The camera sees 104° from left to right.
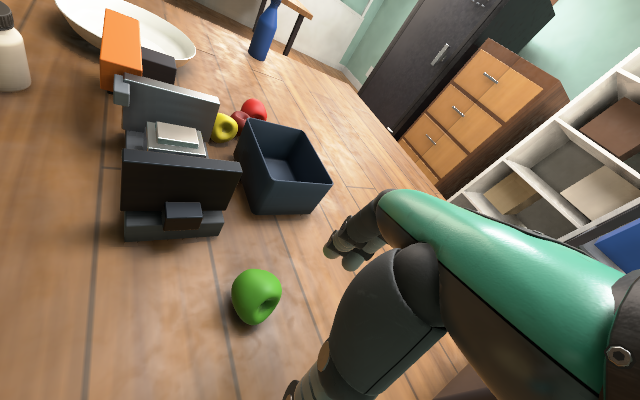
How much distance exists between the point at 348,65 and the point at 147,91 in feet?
17.519

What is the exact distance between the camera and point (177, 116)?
378mm

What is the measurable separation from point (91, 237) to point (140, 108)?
18.3 centimetres

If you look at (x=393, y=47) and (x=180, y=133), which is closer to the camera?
(x=180, y=133)

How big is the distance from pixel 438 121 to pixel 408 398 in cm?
256.1

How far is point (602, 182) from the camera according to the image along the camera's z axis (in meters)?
1.750

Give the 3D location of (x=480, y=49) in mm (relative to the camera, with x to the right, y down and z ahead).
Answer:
(1408, -1320, 2183)

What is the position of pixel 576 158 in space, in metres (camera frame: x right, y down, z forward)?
(2.346, -0.380, 2.276)

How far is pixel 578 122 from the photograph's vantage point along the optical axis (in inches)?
80.01

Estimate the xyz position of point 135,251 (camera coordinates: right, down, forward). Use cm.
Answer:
(-22.1, 6.2, 29.9)

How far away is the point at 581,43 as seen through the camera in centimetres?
245.9

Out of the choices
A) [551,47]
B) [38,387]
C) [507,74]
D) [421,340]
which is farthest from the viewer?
[551,47]

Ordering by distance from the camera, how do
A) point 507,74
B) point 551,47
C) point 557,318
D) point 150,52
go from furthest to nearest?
point 551,47 > point 507,74 > point 150,52 > point 557,318

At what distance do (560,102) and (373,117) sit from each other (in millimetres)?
1988

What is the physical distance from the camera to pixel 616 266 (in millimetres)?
986

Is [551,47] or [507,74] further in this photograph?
[551,47]

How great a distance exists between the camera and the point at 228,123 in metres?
0.481

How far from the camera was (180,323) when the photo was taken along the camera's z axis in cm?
27.5

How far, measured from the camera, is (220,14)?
138.55 inches

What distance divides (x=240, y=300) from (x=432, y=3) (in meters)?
3.337

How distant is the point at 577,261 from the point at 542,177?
3.210 m

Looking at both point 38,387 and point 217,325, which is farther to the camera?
point 217,325

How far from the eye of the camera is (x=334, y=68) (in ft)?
16.204
